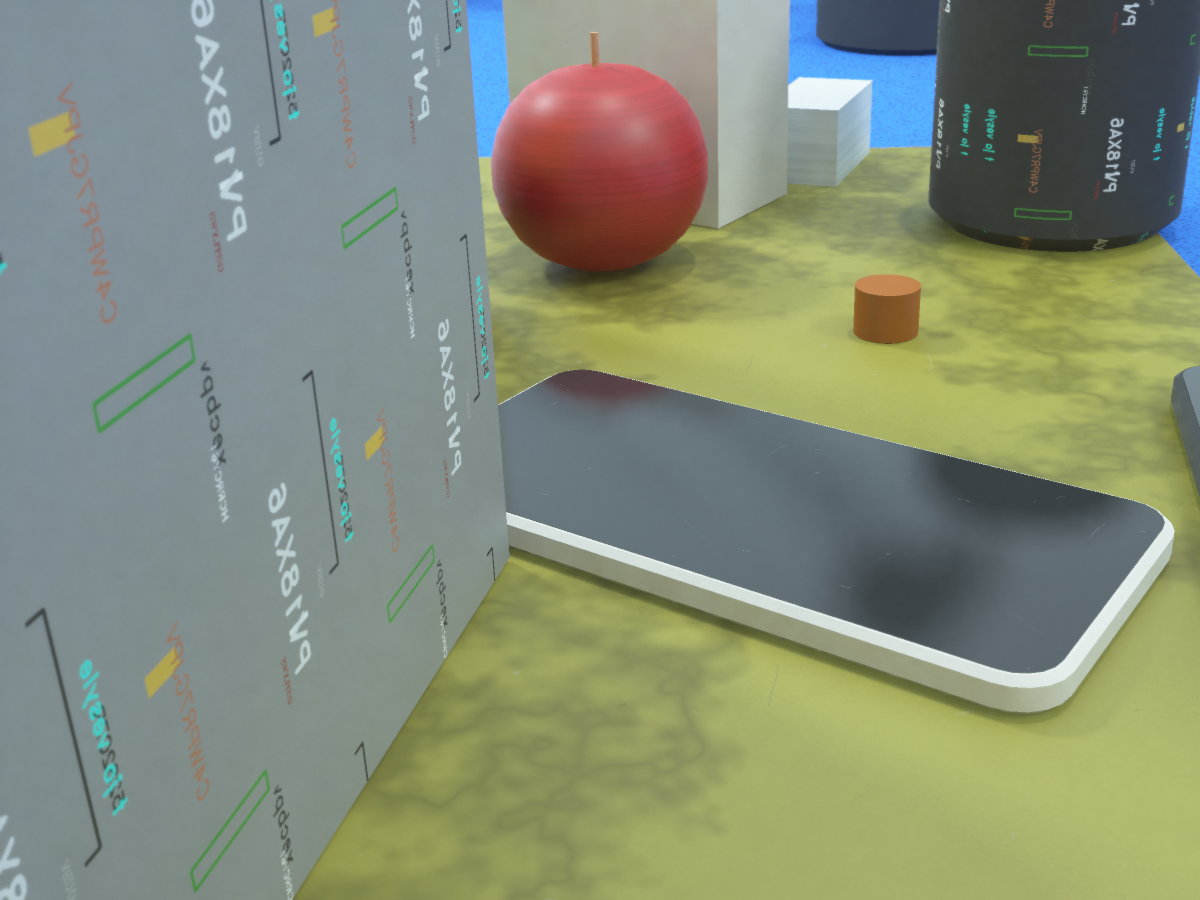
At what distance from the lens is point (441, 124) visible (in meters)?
0.249

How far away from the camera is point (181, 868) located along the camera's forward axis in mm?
184

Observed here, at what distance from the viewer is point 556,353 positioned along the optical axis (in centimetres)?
40.9

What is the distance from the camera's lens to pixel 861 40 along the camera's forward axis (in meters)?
0.788

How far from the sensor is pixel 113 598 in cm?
16.4

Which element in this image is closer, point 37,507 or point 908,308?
point 37,507

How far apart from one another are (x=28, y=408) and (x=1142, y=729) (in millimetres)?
186

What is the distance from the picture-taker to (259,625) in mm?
199

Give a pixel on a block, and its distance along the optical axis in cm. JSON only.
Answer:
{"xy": [827, 129], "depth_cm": 54.2}

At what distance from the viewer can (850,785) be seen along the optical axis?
235mm

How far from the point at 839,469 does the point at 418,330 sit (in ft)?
0.371

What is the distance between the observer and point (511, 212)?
0.454 meters

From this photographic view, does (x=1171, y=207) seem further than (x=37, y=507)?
Yes

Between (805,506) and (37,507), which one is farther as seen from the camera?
(805,506)

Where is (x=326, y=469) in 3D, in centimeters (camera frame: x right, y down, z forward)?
(-4.0, 0.3, 21.6)

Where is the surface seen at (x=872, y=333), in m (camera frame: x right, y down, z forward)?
(0.076, -0.032, 0.406)

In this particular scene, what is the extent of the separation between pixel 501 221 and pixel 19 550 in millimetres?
392

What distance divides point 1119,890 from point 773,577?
0.089 m

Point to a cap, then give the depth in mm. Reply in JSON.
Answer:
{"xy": [886, 308], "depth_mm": 401}
